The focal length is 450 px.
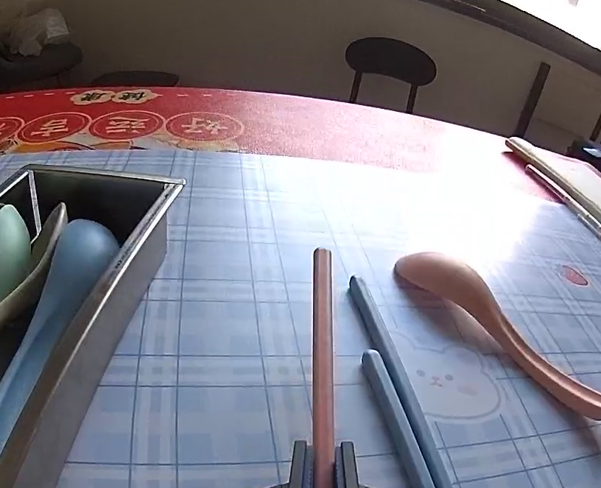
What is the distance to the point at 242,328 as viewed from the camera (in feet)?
0.641

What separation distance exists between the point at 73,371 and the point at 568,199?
0.481m

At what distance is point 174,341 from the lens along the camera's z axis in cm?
18.2

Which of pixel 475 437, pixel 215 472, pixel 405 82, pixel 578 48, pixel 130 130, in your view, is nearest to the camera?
pixel 215 472

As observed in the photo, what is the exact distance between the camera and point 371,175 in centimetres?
36.6

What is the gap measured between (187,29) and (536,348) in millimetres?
1147

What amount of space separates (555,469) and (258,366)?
0.446 feet

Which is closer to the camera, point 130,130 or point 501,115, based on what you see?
point 130,130

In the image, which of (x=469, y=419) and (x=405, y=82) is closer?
(x=469, y=419)

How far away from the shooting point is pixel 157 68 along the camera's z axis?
111.6 centimetres

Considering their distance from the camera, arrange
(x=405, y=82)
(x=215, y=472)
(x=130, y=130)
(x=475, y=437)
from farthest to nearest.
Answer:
(x=405, y=82) > (x=130, y=130) > (x=475, y=437) > (x=215, y=472)

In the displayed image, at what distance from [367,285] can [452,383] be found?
7.1 centimetres

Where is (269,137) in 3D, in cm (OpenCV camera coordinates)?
(-2.8, -9.7, 40.2)

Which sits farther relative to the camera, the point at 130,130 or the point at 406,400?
the point at 130,130

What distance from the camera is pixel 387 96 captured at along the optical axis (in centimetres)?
123.5

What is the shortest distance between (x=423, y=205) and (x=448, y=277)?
0.119m

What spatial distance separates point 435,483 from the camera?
13.9cm

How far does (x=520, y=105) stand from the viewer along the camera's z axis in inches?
52.47

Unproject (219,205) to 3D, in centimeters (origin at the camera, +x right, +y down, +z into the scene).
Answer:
(-5.1, -2.5, 28.3)

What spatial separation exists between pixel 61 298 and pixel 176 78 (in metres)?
1.036

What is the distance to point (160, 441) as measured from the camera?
0.141 m

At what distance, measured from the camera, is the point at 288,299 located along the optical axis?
217 mm

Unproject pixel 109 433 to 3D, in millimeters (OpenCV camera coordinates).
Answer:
(-68, 64, 139)
